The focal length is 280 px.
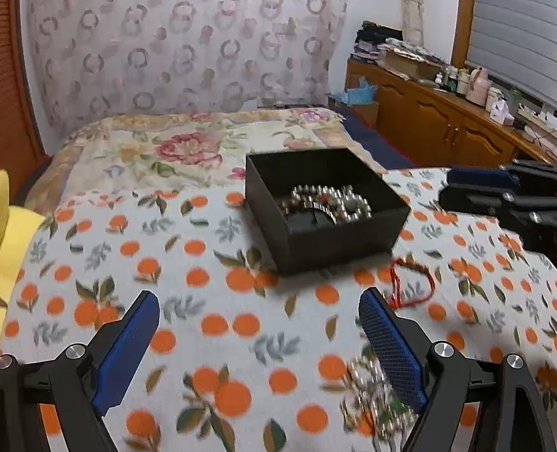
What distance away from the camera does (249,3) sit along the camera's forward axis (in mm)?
1485

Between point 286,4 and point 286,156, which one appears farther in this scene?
point 286,4

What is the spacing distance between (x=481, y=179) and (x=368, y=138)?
3.703 ft

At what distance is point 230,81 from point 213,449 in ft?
6.876

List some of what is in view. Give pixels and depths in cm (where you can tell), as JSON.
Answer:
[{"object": "open black box", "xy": [325, 210], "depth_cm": 30.0}, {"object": "floral bedspread", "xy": [191, 147], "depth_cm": 103.2}, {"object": "wooden cabinet", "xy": [445, 120], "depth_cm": 131.5}, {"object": "red cord bracelet", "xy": [410, 283]}, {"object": "silver bead necklace", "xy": [370, 395]}]

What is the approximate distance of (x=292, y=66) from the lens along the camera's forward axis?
6.155ft

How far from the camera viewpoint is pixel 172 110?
1.822 meters

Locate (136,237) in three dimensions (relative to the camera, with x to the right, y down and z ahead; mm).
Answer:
(-145, 12, 264)

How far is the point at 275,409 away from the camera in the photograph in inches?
6.27

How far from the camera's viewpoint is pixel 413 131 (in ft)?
5.115

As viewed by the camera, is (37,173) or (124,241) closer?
(124,241)

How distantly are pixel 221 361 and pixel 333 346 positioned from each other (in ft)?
0.275

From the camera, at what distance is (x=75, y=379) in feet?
0.171

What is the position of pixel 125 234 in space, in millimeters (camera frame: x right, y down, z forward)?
(-159, 10, 265)

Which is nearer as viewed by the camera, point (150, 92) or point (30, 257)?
point (30, 257)

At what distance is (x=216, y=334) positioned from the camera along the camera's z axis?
7.82 inches

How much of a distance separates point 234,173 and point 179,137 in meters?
0.392

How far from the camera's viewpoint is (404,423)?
0.150 m
